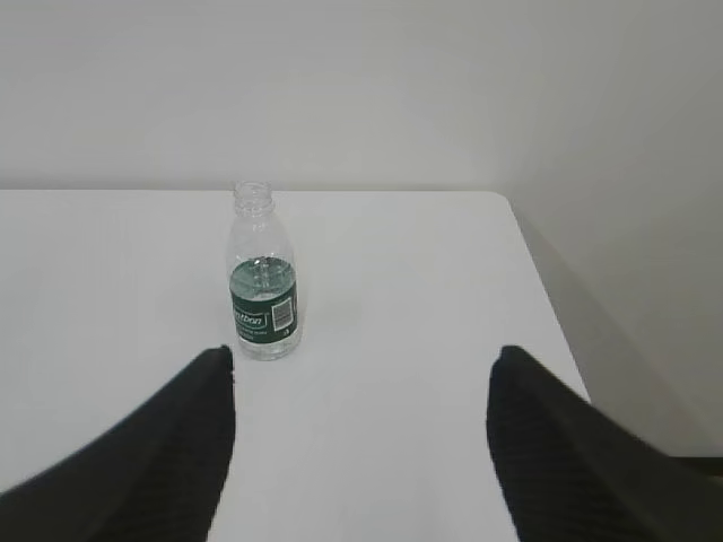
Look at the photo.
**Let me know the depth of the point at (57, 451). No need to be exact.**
Around 44 cm

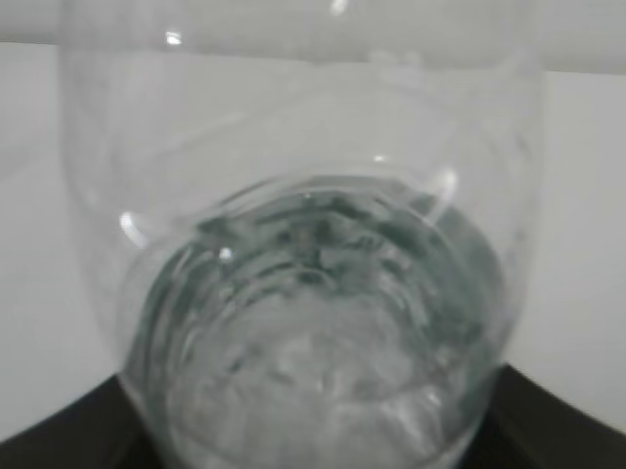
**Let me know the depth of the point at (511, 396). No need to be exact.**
Around 7 cm

